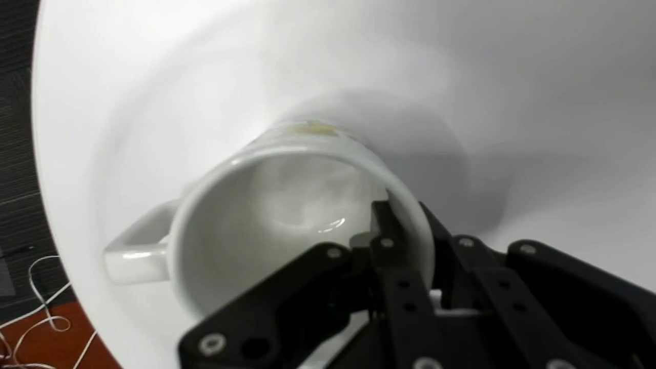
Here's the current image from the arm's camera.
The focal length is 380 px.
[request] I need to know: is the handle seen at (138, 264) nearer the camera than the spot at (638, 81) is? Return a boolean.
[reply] true
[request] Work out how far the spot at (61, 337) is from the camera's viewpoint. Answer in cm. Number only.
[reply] 103.9
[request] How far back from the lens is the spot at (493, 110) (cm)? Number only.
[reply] 20.9
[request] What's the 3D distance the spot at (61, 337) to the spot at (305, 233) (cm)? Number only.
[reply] 117.5
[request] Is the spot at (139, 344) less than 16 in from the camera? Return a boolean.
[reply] true
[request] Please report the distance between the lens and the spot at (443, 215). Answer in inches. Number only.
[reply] 9.1
